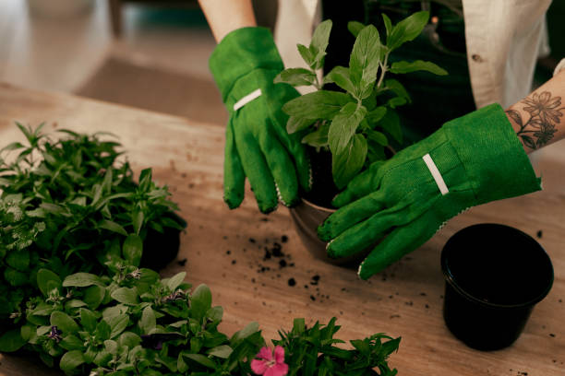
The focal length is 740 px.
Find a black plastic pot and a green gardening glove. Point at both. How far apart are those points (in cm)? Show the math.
Black plastic pot: at (492, 284), depth ≈ 79.9 cm
Green gardening glove: at (428, 189), depth ≈ 78.7 cm
Gap across the image ≈ 12.5 cm
Depth gap = 79.9 - 78.7 = 1.2 cm
Total distance = √(gap across the image² + depth gap²) = √(12.5² + 1.2²) = 12.6 cm
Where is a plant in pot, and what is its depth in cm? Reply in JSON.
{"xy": [349, 114], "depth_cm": 75.0}
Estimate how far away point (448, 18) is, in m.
1.004
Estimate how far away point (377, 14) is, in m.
1.025
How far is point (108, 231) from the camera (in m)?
0.808
